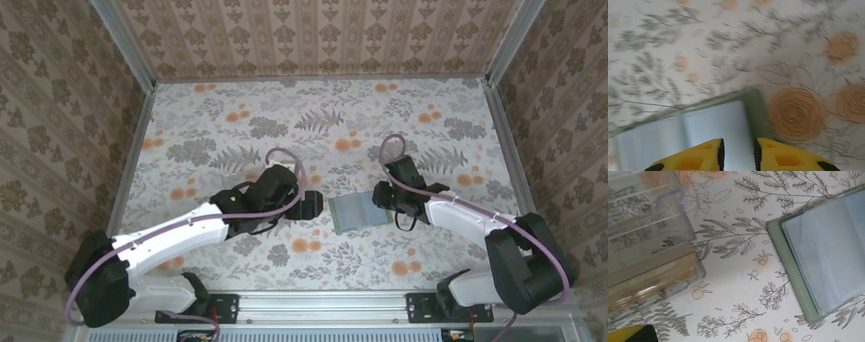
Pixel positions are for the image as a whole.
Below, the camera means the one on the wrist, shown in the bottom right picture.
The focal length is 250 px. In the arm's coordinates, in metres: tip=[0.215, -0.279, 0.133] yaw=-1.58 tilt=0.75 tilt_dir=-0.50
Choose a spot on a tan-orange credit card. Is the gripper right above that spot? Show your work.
Tan-orange credit card: at (629, 284)
Going straight down, the gripper lands at: (709, 314)
Error right in the image ≈ -0.056 m
Error up in the image ≈ 0.022 m
Image right, in the arm's axes = (cos(yaw), sin(yaw)) = (cos(-1.58), sin(-1.58)) = (-0.009, -1.000)
Image up, in the arm's axes = (-sin(yaw), cos(yaw)) = (1.000, -0.009)
Move = error right × image right + error up × image up = -0.056 × (-0.009, -1.000) + 0.022 × (1.000, -0.009) = (0.023, 0.056) m
Goal = tip + move = (0.215, -0.279) + (0.023, 0.056) = (0.238, -0.223) m
Distance to move = √(0.023² + 0.056²) = 0.061 m
Lined up (within 0.02 m)? 0.061 ≥ 0.02, so no
